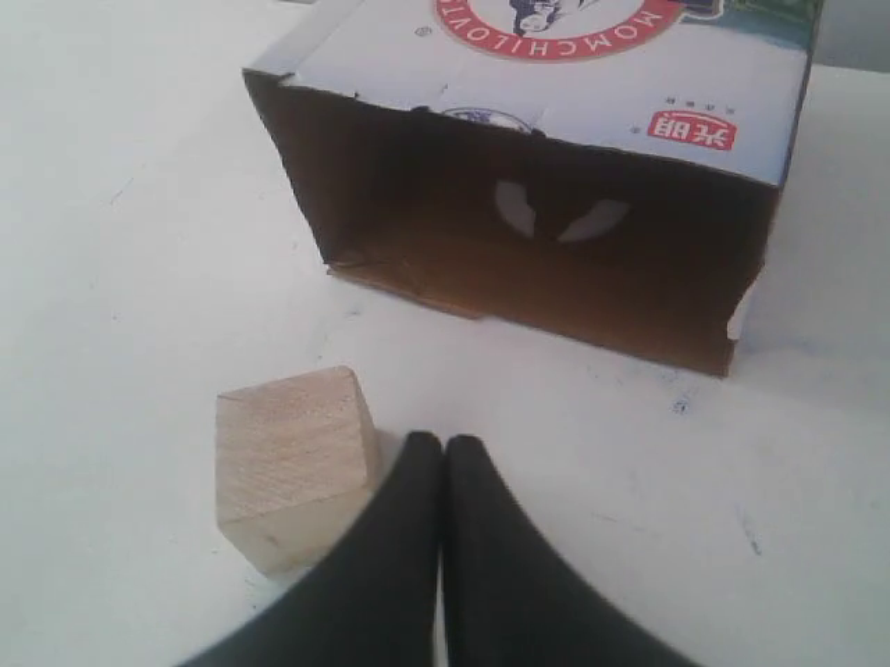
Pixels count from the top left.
Prompt: Quick check: fingertips to the box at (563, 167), along the approach axis, how far?
Response: 35.1 centimeters.

Prompt: Is the box left or right of the robot hand?
Response: Right.

